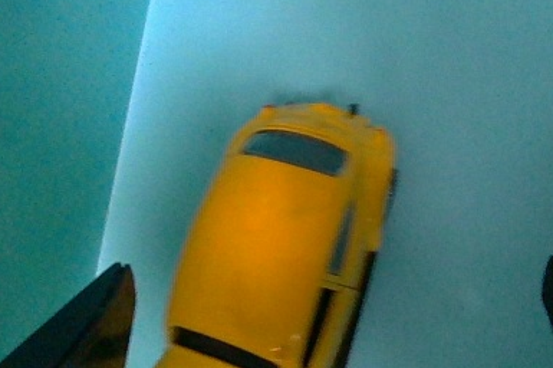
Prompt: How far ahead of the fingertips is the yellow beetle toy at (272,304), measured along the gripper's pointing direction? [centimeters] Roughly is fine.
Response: For the fingertips to be even with the yellow beetle toy at (272,304), the arm must advance 1 cm.

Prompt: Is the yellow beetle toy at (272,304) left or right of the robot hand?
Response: In the photo, the yellow beetle toy at (272,304) is found to the left of the gripper.

